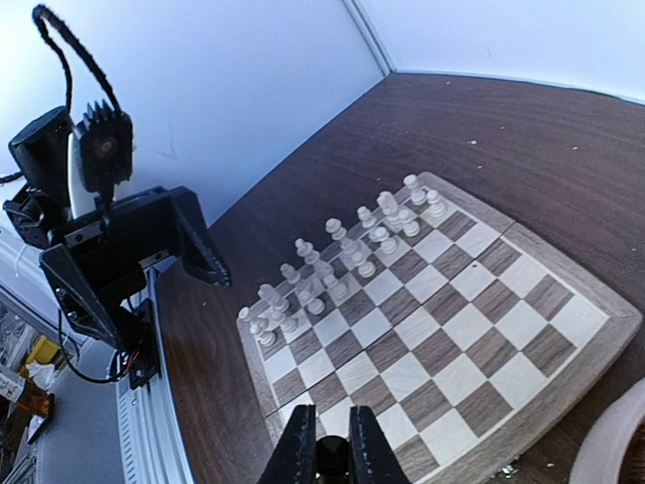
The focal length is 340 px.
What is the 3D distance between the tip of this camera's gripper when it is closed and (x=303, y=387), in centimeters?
20.5

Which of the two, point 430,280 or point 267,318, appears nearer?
point 430,280

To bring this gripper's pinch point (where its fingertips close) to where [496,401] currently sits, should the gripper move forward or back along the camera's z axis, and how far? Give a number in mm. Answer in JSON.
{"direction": "forward", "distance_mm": 102}

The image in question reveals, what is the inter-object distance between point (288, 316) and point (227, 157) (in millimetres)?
435

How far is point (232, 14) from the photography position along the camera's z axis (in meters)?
0.562

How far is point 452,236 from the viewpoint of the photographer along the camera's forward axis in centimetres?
30.7

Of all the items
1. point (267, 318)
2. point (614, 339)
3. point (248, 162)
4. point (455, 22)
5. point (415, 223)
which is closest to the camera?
point (614, 339)

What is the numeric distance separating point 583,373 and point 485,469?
0.090 metres

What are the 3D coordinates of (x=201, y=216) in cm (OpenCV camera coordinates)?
(-8.9, -1.6, 23.1)

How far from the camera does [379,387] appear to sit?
0.247 meters

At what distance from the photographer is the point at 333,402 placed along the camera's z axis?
25.7cm

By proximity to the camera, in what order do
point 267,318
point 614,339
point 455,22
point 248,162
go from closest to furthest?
point 614,339 < point 267,318 < point 455,22 < point 248,162

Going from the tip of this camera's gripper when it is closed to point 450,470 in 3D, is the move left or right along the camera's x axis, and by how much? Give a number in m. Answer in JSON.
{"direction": "right", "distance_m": 0.079}

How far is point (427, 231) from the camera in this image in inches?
12.89

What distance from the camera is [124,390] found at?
0.452 m

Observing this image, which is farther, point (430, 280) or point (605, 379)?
point (430, 280)

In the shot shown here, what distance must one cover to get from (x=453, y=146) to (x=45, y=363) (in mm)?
1058

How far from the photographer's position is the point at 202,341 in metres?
0.437

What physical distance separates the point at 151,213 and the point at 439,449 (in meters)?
0.260

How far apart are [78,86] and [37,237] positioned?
14.93 inches

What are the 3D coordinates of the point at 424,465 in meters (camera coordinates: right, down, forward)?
(0.066, 0.152, 0.189)

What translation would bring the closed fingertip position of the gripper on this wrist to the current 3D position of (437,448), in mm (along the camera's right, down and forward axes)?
(73, 86, 101)

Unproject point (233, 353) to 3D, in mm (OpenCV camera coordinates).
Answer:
(-115, 139, 391)

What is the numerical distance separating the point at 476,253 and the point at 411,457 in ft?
0.575

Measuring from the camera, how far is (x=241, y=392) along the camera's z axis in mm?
344

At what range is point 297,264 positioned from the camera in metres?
0.439

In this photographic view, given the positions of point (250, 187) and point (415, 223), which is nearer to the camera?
point (415, 223)
